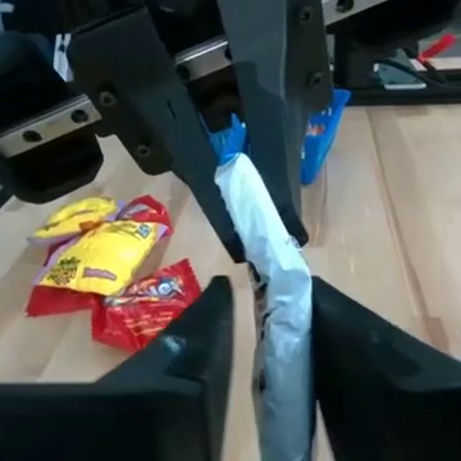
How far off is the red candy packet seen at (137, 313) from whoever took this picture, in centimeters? It's about 26 cm away.
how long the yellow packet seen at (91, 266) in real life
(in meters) close to 0.09 m
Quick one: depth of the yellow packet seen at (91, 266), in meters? That's 0.29 m.
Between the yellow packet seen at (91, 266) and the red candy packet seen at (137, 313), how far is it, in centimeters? That's roughly 5 cm.
